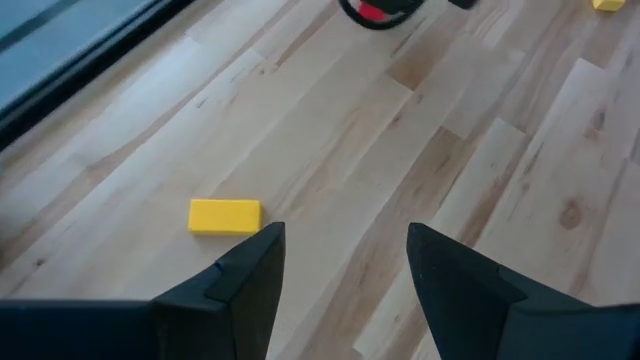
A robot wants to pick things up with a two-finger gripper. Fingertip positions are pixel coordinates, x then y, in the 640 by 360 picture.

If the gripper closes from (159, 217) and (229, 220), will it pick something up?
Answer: No

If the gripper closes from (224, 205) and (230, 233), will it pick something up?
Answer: No

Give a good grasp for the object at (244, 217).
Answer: [[224, 247], [229, 193]]

